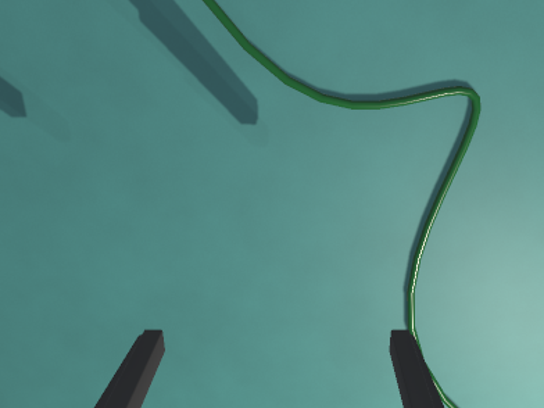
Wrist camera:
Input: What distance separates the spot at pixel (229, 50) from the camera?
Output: approx. 8.1 in
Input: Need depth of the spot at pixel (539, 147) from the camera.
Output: approx. 8.2 in
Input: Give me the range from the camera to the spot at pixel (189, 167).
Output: approx. 9.0 in
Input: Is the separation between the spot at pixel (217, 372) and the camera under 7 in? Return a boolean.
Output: false
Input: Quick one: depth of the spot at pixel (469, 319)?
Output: approx. 9.7 in
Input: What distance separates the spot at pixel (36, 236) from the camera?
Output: approx. 9.9 in
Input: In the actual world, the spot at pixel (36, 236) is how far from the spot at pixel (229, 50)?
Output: approx. 5.5 in
